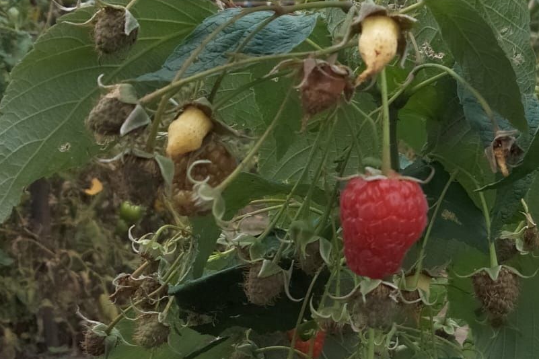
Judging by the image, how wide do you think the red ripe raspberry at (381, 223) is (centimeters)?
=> 2.1 centimeters.
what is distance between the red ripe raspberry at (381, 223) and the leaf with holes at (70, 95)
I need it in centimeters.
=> 9.4 centimeters.
